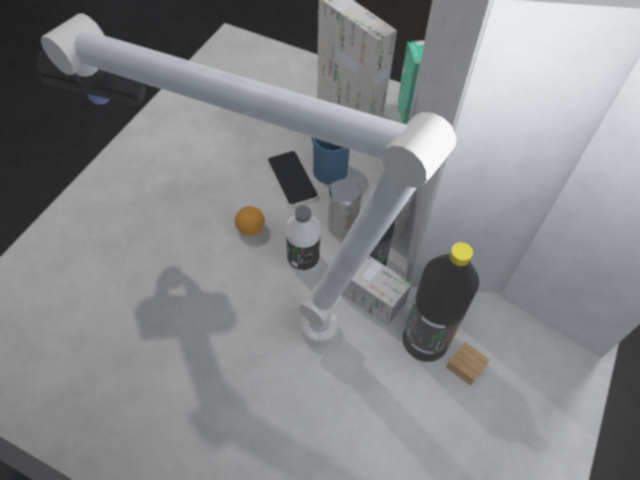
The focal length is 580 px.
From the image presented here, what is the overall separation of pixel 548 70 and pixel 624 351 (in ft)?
4.366

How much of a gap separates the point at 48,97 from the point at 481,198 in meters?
1.982

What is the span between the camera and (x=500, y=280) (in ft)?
3.652

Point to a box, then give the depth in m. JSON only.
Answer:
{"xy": [378, 290], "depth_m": 1.063}

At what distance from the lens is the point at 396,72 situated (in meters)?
2.418

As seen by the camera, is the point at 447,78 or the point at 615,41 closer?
the point at 615,41

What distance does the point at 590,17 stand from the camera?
2.098 feet

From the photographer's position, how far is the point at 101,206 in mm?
1256

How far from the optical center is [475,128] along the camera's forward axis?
791 mm

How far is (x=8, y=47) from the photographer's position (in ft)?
8.066

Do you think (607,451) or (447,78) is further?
(607,451)

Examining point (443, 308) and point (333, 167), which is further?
point (333, 167)

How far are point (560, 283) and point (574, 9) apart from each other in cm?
52.0

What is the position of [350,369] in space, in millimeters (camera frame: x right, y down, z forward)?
(56, 237, 1060)

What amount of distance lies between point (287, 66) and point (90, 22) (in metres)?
0.838

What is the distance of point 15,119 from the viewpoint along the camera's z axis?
222.4 centimetres

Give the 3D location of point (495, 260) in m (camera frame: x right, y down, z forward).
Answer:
(0.320, 0.037, 1.057)

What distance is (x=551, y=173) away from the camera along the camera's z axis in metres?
0.853
